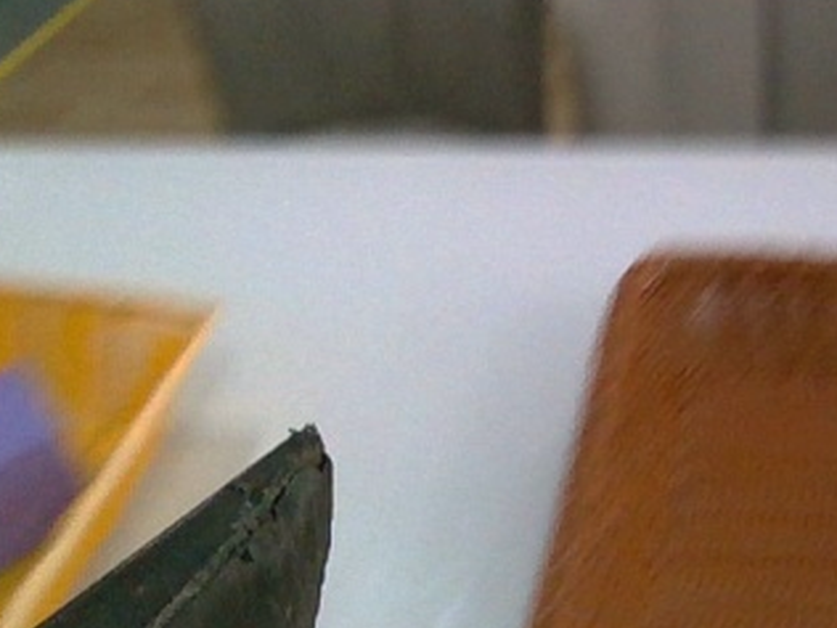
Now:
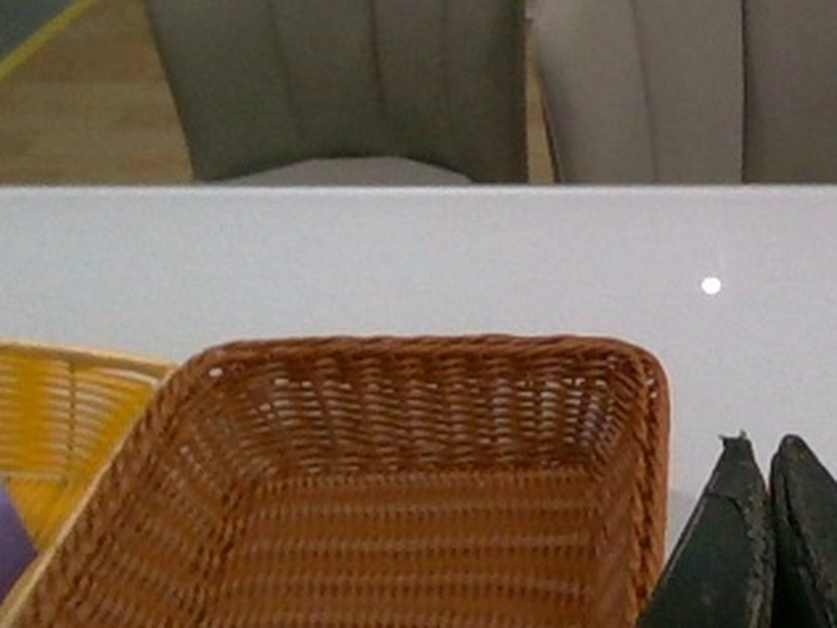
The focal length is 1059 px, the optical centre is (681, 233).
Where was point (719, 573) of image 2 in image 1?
on the gripper
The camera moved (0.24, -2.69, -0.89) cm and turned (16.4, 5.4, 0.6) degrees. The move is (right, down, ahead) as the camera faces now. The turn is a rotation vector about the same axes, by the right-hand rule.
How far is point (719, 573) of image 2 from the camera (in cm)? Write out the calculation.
In image 1: it moves with the camera, so can't triangulate
Depth by eye ≈ 7.8 cm
